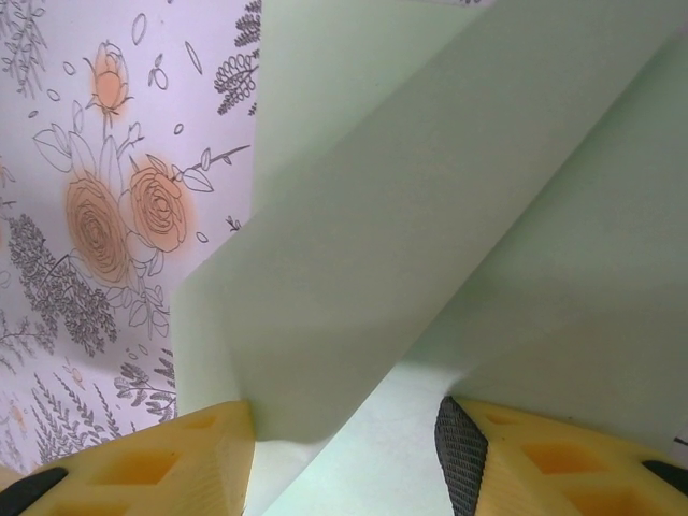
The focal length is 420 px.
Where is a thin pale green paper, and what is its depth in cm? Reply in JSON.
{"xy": [304, 309], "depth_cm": 10.5}
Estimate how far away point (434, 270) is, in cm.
8.3
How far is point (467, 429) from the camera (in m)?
0.08
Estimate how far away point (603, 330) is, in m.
0.07
